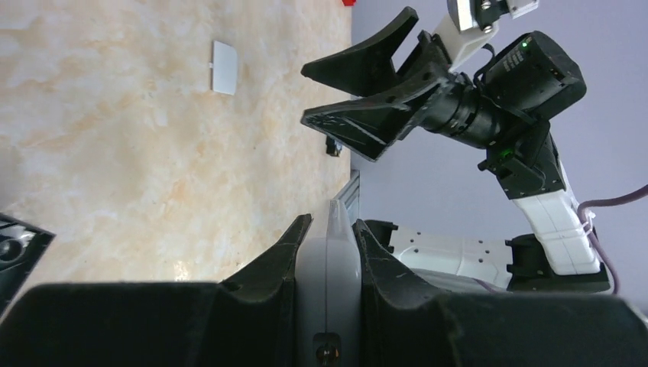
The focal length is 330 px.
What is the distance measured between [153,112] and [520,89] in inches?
12.42

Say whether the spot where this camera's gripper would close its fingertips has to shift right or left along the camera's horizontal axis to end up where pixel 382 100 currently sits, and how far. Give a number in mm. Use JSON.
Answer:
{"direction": "right", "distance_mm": 44}

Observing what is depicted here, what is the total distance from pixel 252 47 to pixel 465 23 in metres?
0.240

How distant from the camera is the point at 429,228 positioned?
0.889m

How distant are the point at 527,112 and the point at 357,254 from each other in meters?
0.305

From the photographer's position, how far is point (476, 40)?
10.38 inches

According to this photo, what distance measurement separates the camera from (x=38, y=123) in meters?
0.193

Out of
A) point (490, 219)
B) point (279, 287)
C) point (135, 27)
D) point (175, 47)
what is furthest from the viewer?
point (490, 219)

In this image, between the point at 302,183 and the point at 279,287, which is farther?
the point at 302,183

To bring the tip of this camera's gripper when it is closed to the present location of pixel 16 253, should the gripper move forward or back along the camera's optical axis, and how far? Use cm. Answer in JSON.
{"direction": "forward", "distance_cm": 3.2}

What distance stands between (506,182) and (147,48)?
0.361 m

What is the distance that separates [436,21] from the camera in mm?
717

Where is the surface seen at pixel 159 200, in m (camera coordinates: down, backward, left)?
(0.015, -0.284, 0.147)

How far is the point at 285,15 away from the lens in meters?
0.450

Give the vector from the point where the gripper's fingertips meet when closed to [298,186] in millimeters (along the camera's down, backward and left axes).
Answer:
(-14, -403, 52)

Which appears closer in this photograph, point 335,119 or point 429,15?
point 335,119

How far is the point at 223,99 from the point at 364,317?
0.317 metres

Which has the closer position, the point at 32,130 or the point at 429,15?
the point at 32,130

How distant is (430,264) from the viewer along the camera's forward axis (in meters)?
0.552

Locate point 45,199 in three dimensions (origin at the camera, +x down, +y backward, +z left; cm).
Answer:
(1.0, -20.1, 17.5)

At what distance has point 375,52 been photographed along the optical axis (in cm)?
32.9

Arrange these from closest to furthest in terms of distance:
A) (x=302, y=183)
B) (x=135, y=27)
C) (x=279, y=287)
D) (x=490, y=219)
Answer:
(x=279, y=287) < (x=135, y=27) < (x=302, y=183) < (x=490, y=219)

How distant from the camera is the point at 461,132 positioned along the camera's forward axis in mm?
335

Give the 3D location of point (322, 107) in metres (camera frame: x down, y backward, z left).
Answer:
(-0.066, -0.288, 0.006)

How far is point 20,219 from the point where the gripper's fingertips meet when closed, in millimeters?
184

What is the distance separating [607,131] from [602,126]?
0.048 ft

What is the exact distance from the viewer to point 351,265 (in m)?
0.082
